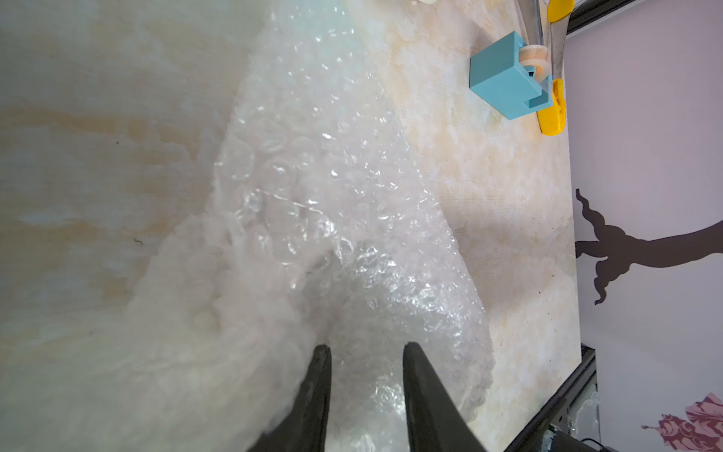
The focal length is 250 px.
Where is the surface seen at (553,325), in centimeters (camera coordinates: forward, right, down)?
(46.8, 35.5, 18.3)

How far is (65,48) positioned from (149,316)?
127 mm

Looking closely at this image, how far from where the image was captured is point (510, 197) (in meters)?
0.384

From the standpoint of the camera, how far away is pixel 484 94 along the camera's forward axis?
336 mm

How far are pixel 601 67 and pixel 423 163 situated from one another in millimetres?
641

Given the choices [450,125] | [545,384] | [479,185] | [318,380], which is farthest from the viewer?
[545,384]

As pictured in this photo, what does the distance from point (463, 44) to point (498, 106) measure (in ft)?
0.311

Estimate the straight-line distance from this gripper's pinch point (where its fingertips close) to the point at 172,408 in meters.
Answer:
0.120

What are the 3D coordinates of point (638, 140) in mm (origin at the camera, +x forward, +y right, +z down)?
(537, 589, -158)

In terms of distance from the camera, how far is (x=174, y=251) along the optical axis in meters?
0.139

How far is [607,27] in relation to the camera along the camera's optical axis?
1.880ft

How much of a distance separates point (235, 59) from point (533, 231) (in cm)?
47.1

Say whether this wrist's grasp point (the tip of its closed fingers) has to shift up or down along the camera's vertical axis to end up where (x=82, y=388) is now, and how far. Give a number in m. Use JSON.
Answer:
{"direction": "down", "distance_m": 0.023}

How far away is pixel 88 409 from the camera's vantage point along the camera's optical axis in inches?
4.68

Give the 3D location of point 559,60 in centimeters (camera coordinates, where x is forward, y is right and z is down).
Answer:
(49.1, 38.5, -29.2)

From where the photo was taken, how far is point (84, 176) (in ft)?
0.394

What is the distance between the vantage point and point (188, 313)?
0.463 ft

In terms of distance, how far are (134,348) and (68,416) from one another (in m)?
0.032

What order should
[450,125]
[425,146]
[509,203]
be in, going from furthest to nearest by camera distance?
[509,203], [450,125], [425,146]

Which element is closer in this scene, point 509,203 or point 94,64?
point 94,64

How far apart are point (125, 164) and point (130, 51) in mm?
56

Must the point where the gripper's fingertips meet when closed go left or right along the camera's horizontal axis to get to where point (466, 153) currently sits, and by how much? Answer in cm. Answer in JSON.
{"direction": "right", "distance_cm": 13.2}

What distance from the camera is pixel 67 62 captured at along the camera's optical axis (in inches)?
4.66

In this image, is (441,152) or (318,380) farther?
(441,152)

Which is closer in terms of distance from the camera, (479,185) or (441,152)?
(441,152)

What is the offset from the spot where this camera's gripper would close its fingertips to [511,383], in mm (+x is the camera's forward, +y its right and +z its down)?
(267, 214, 169)

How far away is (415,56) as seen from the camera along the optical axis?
26.7 cm
